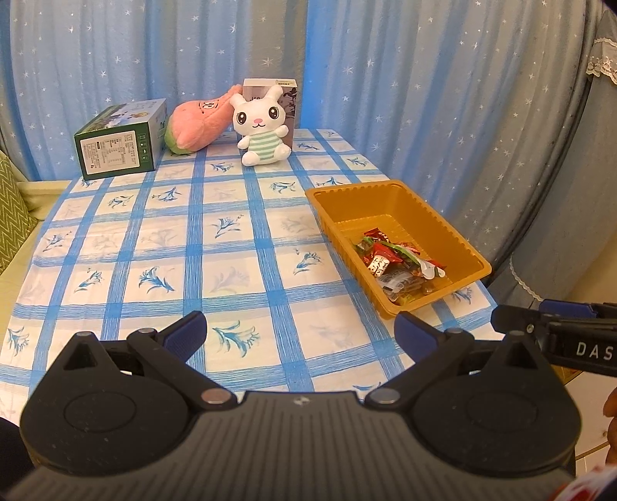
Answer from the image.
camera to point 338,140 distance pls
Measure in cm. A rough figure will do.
Maybe 85 cm.
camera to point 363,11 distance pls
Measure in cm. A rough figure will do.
Maybe 65 cm.
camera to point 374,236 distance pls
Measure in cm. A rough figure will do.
Maybe 49 cm.
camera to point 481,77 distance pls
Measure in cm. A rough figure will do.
Maybe 77 cm.
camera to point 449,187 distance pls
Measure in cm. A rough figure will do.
Maybe 108 cm.
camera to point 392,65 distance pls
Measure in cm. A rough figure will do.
Maybe 76 cm.
